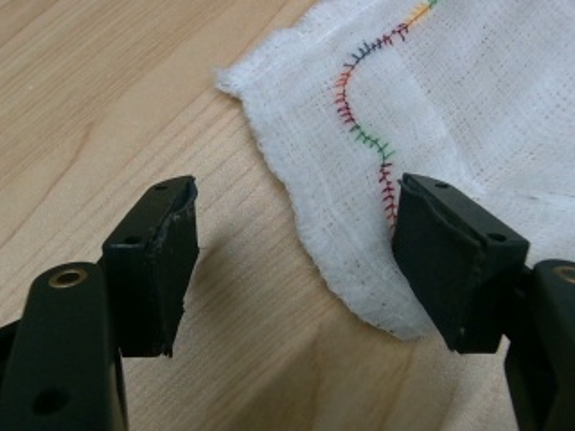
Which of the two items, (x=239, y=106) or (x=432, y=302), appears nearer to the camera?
(x=432, y=302)

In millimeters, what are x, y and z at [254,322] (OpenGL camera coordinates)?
(-9, -28, -102)

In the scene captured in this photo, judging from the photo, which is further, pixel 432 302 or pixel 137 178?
pixel 137 178

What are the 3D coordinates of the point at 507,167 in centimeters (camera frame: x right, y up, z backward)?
(5.7, 1.2, -10.3)

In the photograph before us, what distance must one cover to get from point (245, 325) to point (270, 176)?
0.044 metres

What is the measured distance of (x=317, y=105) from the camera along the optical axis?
12.4 cm

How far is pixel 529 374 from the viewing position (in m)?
0.066

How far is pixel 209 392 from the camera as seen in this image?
96mm

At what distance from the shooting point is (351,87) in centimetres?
12.6

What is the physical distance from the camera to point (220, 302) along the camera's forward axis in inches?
4.09

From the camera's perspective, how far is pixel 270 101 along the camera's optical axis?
0.125 meters

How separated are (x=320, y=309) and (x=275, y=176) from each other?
0.041 metres

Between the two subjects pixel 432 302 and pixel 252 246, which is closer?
pixel 432 302

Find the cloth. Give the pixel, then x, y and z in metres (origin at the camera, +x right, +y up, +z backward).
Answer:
(518, 99), at (0.070, 0.036, -0.121)

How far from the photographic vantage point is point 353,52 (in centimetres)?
13.0

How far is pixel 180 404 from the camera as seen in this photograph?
95 millimetres

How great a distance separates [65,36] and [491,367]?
6.75 inches

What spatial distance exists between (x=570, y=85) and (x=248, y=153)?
0.328 ft
